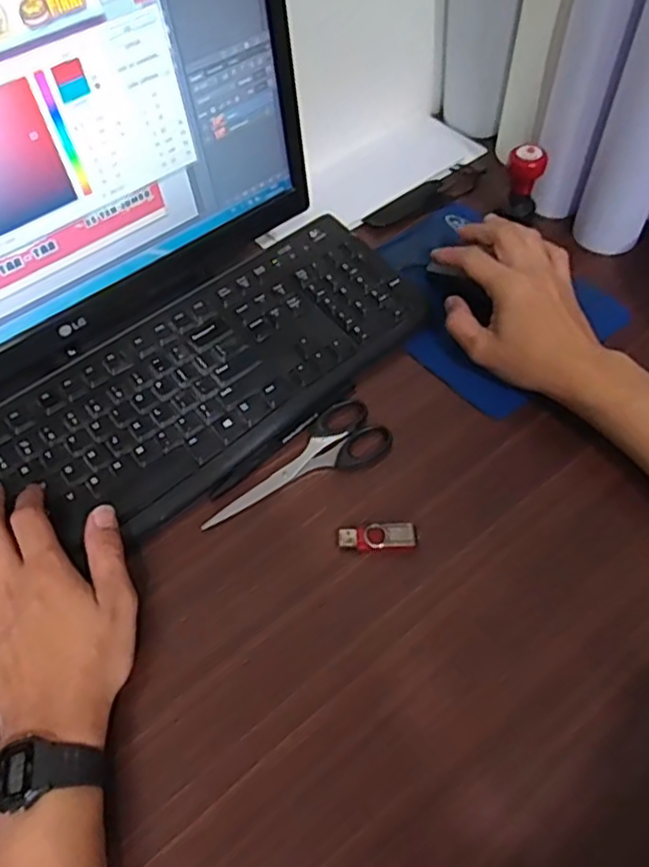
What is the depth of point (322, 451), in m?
0.485
